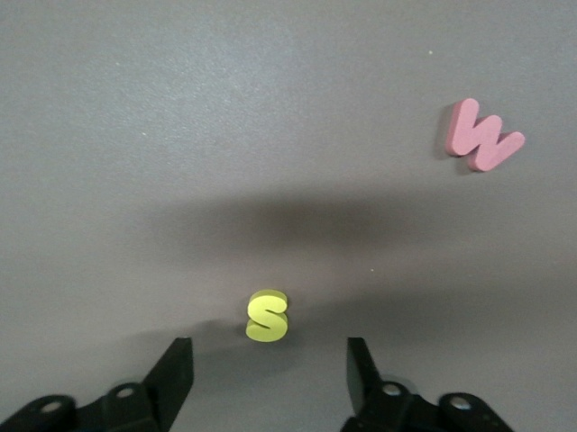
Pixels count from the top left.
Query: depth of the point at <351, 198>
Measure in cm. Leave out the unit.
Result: 16.9
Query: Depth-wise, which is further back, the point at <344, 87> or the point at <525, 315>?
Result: point at <525, 315>
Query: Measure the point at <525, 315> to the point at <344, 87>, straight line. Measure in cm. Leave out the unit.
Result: 15.2
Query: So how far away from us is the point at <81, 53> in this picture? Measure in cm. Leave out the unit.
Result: 15.2
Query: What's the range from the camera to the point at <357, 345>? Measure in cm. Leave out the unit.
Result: 14.5
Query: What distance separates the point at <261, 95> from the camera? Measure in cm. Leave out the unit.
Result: 15.9
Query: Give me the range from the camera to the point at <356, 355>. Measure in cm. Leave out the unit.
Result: 13.6
